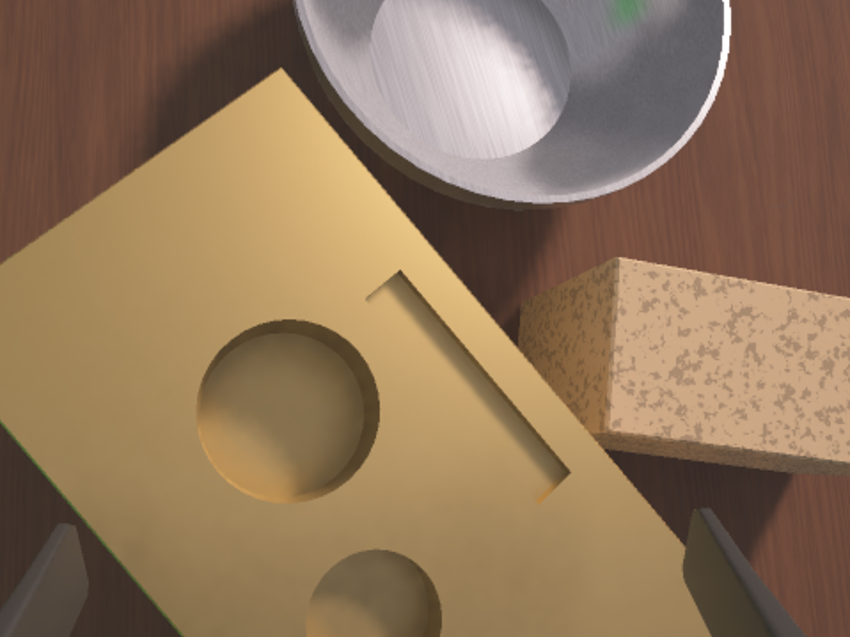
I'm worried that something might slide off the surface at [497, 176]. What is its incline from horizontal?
45 degrees
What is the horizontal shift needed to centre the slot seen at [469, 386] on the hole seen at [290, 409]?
4.1 cm
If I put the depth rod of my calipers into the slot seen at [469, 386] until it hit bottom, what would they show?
0.3 cm
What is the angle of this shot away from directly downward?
17 degrees
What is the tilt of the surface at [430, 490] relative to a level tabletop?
0 degrees
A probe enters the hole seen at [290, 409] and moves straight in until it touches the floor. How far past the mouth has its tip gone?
2.1 cm
